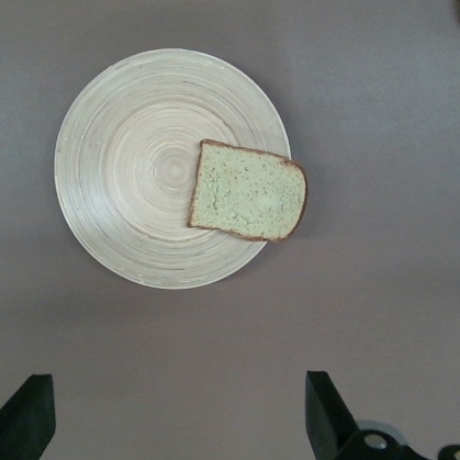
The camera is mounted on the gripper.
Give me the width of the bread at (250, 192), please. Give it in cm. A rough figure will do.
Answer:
14cm
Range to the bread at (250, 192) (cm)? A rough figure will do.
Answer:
53cm
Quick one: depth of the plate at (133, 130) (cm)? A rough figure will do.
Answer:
55cm
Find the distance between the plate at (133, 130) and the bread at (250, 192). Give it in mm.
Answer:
174mm
